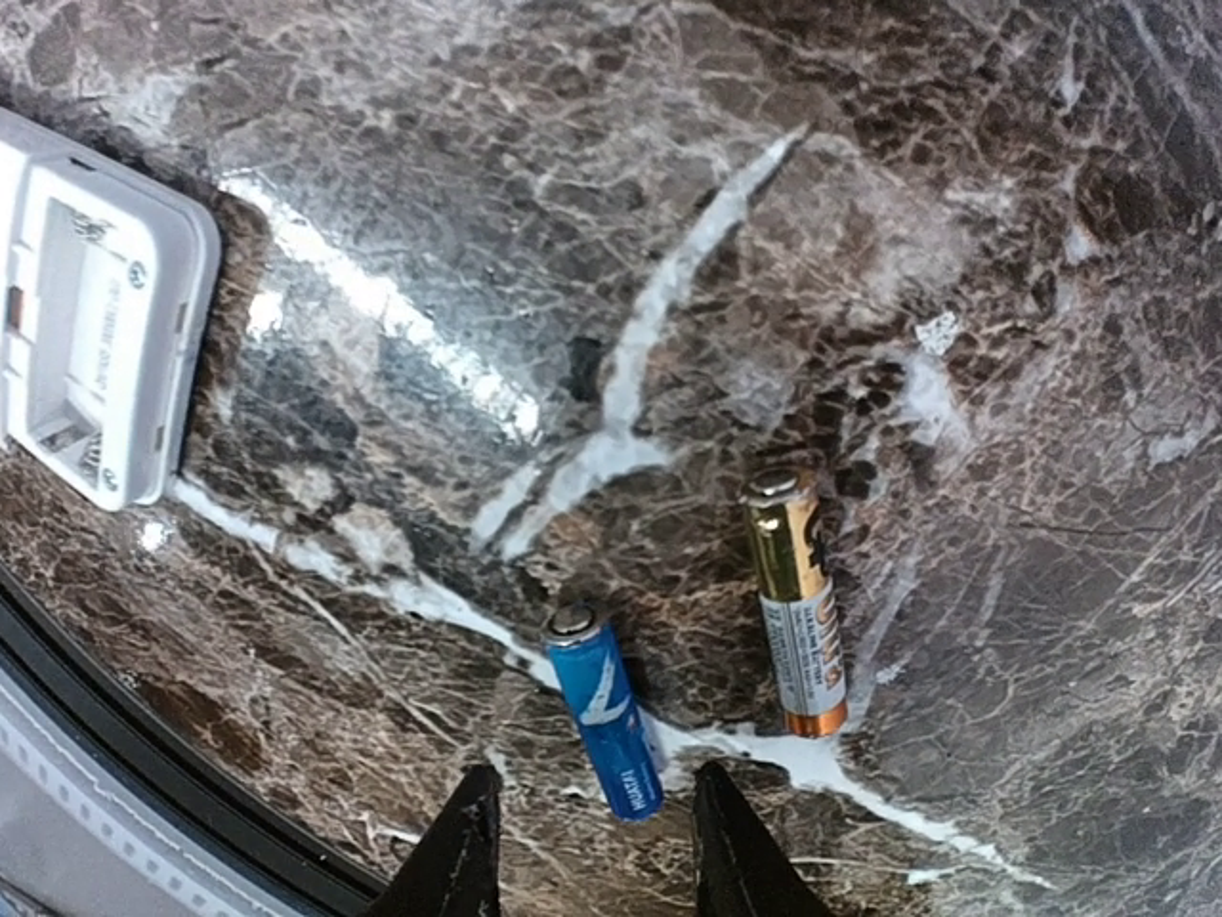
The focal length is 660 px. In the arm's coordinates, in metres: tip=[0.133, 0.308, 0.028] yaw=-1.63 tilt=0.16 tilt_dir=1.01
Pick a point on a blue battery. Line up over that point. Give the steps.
Blue battery: pixel (608, 711)
Spot straight below the gripper: (601, 760)
Gap right in the image: about 0.000 m
Gap up in the image: about 0.012 m
Image right, in the arm's axes = (cos(yaw), sin(yaw)) = (cos(-1.63), sin(-1.63)) = (-0.059, -0.998)
Image up, in the arm's axes = (-sin(yaw), cos(yaw)) = (0.998, -0.059)
Move = gap right * image right + gap up * image up = 0.000 * (-0.059, -0.998) + 0.012 * (0.998, -0.059) = (0.012, -0.001) m
Goal = tip + move = (0.133, 0.308) + (0.012, -0.001) = (0.145, 0.307) m
Length of the move = sqrt(0.012^2 + (-0.001)^2) = 0.012 m
Lined up before the move (within 0.02 m)? 0.012 < 0.02, so yes
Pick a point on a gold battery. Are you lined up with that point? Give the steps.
Gold battery: pixel (797, 602)
Spot straight below the gripper: (601, 760)
Gap right in the image: about 0.026 m
Gap up in the image: about 0.036 m
Image right, in the arm's axes = (cos(yaw), sin(yaw)) = (cos(-1.63), sin(-1.63)) = (-0.059, -0.998)
Image up, in the arm's axes = (-sin(yaw), cos(yaw)) = (0.998, -0.059)
Move = gap right * image right + gap up * image up = 0.026 * (-0.059, -0.998) + 0.036 * (0.998, -0.059) = (0.034, -0.028) m
Goal = tip + move = (0.133, 0.308) + (0.034, -0.028) = (0.167, 0.280) m
Length of the move = sqrt(0.034^2 + (-0.028)^2) = 0.044 m
Lined up (within 0.02 m)? 0.044 >= 0.02, so no
